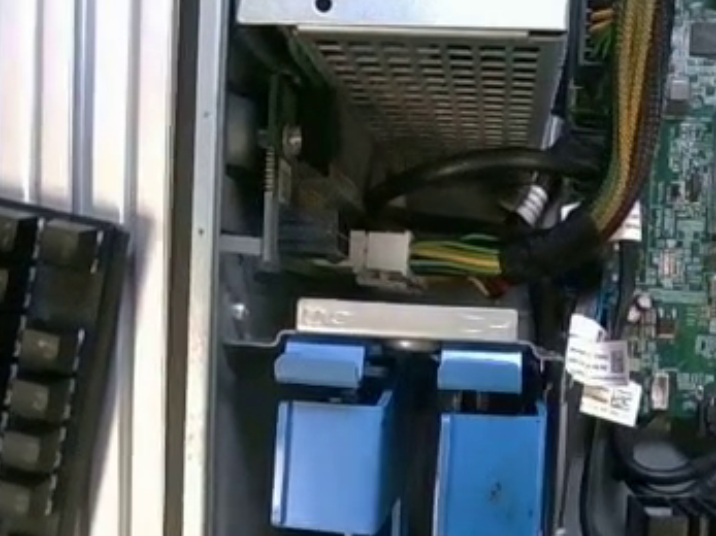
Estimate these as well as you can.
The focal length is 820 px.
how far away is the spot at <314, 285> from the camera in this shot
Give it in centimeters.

21.1 cm

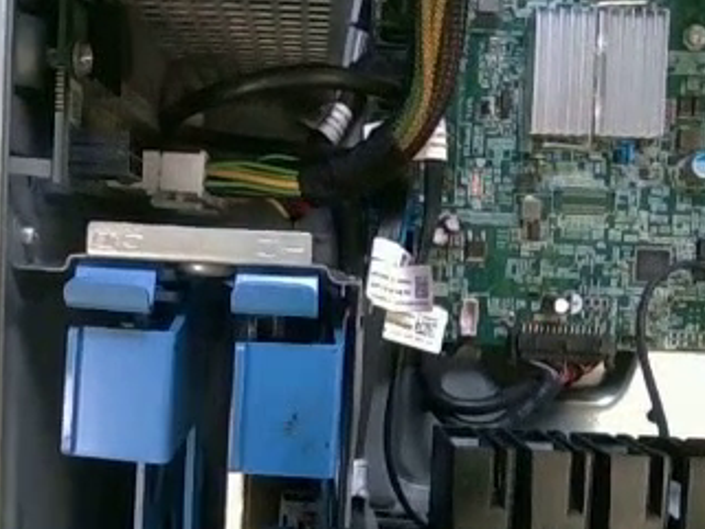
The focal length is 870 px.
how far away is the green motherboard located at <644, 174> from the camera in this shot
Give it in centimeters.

31.3 cm

